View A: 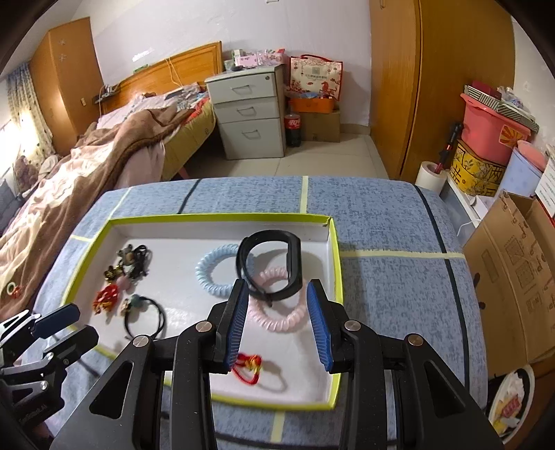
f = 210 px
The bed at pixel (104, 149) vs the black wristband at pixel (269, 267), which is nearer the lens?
The black wristband

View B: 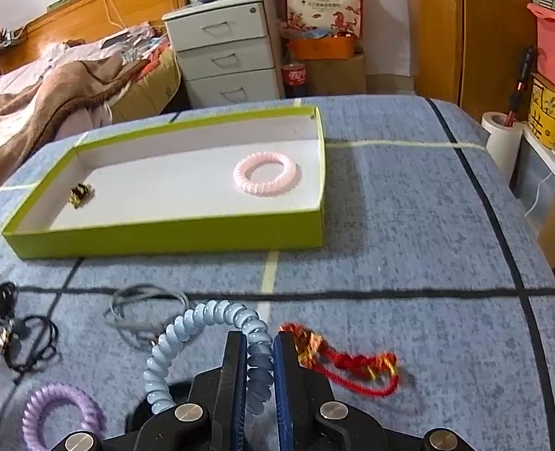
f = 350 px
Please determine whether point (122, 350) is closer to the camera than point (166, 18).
Yep

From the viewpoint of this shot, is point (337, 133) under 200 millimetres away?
Nope

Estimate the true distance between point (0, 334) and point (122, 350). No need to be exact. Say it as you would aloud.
One hundred twenty-one millimetres

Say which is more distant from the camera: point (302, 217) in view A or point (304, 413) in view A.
Point (302, 217) in view A

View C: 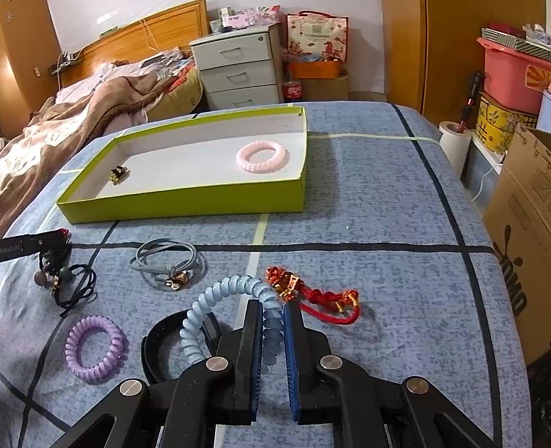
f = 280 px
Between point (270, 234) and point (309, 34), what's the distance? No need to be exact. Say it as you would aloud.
One thousand five hundred fifteen millimetres

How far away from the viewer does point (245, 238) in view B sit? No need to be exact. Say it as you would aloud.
Two hundred twenty millimetres

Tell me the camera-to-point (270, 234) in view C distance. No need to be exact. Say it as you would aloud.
Two hundred ten millimetres

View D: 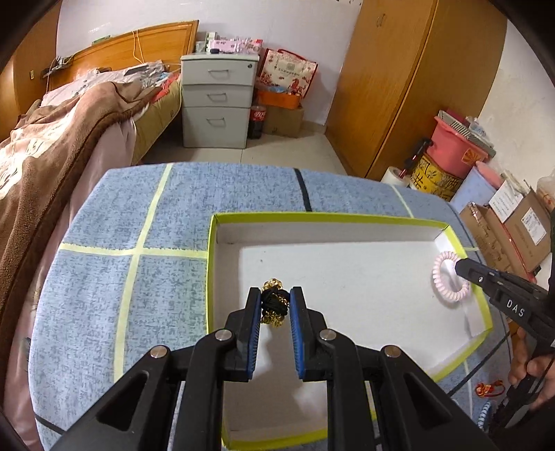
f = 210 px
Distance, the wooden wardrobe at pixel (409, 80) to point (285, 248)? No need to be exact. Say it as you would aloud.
Nine hundred fifty millimetres

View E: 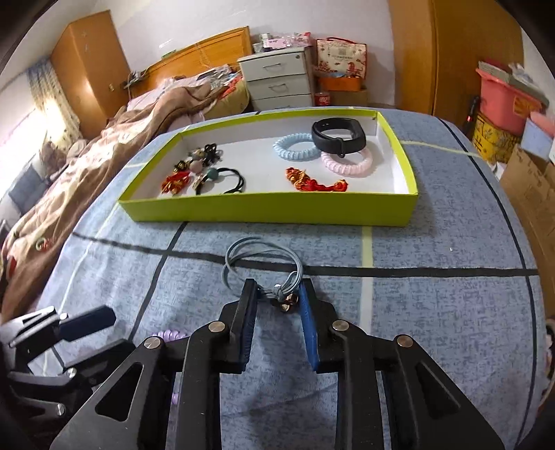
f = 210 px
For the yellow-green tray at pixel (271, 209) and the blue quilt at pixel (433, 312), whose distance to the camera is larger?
The yellow-green tray

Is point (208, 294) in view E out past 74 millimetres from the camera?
Yep

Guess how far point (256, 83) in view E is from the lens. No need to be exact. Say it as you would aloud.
One thousand fifty millimetres

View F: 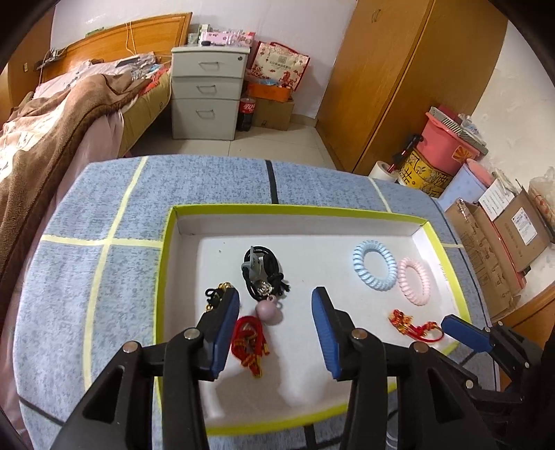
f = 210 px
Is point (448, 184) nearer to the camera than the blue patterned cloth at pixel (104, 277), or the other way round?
The blue patterned cloth at pixel (104, 277)

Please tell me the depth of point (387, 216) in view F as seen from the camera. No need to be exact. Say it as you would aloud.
One hundred ninety-eight millimetres

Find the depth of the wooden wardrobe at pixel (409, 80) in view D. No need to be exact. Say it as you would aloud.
Five hundred sixty-four millimetres

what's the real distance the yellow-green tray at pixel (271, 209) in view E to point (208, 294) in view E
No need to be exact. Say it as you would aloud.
Seventy-two millimetres

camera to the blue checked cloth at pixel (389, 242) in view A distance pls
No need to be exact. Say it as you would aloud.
One hundred eighty-nine millimetres

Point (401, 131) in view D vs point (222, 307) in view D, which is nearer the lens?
Point (222, 307) in view D

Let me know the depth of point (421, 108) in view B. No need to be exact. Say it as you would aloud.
Three hundred fifty-two millimetres

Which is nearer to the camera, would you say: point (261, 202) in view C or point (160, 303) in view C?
Point (160, 303) in view C

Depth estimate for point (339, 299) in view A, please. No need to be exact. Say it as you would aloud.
One hundred thirty-two millimetres

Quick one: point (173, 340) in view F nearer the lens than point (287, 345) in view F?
Yep

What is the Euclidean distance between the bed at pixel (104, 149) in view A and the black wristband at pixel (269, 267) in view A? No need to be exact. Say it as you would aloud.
One thousand two hundred thirty millimetres

